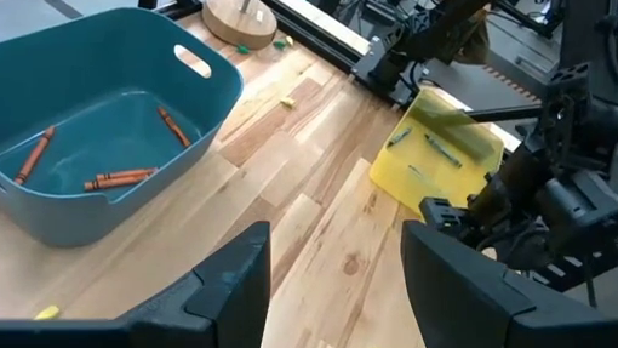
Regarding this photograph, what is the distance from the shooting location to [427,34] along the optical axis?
679mm

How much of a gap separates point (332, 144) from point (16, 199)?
0.443 metres

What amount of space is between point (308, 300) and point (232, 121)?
288 mm

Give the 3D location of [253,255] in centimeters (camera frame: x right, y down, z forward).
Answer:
(-1.2, 1.7, 8.2)

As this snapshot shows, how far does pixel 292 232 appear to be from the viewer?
0.511 metres

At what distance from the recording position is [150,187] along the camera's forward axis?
405mm

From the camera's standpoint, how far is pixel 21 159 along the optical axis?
425 millimetres

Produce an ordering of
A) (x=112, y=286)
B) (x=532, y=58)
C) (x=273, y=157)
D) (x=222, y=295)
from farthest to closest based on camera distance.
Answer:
(x=532, y=58)
(x=273, y=157)
(x=112, y=286)
(x=222, y=295)

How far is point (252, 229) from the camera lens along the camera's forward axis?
99 mm

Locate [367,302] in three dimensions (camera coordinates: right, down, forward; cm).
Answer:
(7.3, 16.0, 48.9)

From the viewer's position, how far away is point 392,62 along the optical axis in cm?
76.6

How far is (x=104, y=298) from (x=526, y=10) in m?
2.023

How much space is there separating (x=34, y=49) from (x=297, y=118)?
14.68 inches

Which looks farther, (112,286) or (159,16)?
(159,16)

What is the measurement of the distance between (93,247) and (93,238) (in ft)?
0.048

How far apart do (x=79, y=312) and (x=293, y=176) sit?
313 mm

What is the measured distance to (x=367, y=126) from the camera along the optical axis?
0.723 m

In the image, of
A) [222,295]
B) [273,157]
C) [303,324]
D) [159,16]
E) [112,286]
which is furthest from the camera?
[273,157]

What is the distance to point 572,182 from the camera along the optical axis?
15.59 inches

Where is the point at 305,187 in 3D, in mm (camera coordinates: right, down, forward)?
(-5, 19, 569)

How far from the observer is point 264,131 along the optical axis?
0.610 meters

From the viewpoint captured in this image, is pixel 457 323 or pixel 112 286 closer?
pixel 457 323

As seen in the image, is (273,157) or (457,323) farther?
(273,157)
